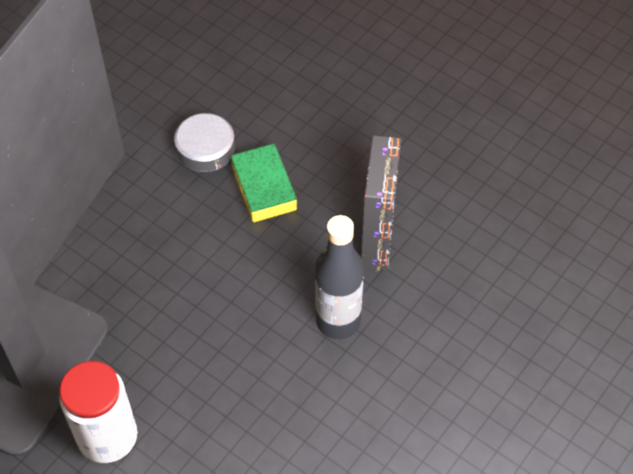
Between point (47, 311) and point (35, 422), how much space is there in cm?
15.9

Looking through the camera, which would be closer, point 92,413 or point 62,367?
point 92,413

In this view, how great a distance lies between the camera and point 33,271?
5.125ft

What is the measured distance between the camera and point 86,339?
64.56 inches

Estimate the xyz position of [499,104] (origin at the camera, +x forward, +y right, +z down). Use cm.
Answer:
(185.7, 27.3, -19.8)

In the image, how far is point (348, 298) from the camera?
156.1cm

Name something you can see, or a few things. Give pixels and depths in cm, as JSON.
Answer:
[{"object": "jar", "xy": [98, 411], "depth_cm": 143.9}, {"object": "sponge", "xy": [263, 183], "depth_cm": 174.6}]

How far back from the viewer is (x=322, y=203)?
176.4cm

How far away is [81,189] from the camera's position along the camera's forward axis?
1600mm

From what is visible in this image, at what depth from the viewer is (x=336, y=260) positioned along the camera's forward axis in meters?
1.505

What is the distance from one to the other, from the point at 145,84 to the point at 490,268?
590 mm

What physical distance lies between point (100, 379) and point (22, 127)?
30.6 cm

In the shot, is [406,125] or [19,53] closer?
[19,53]

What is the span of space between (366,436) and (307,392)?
0.319ft

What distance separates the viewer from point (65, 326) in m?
1.650

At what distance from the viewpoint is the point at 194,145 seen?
1775 millimetres

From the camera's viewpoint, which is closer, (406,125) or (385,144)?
(385,144)

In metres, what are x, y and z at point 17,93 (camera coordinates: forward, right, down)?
(1.358, -0.325, -0.157)
